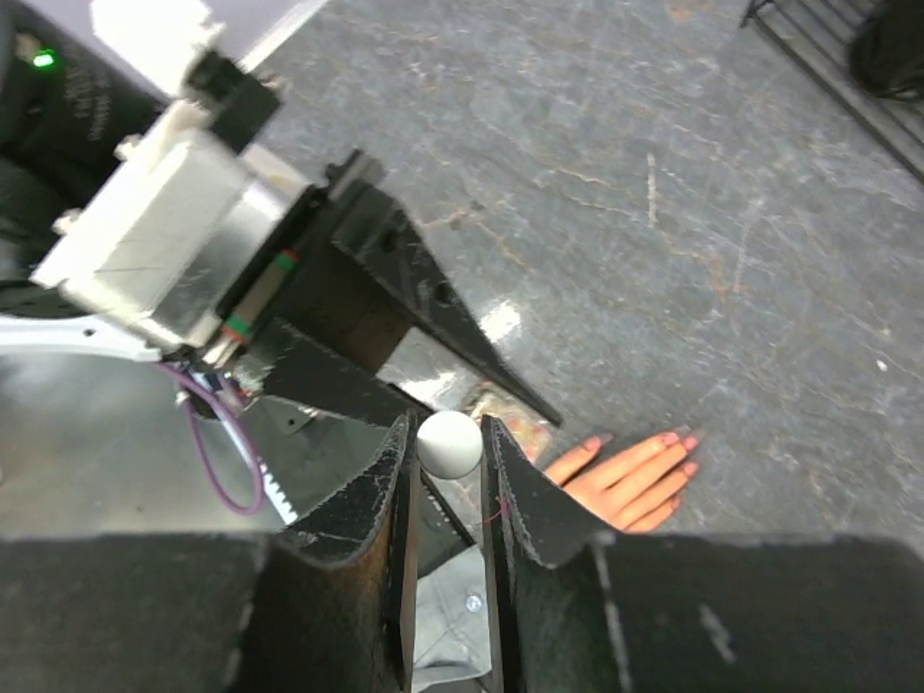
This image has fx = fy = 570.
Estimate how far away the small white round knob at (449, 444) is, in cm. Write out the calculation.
Real size ≈ 1.5 cm
Endpoints: (449, 412), (449, 478)
Size in pixels = 478 - 412 = 66 px
Distance from the camera = focal length * real size / size in pixels = 570 * 1.5 / 66 = 13.0 cm
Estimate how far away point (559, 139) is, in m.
0.518
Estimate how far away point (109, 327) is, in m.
0.386
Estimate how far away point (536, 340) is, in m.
0.501
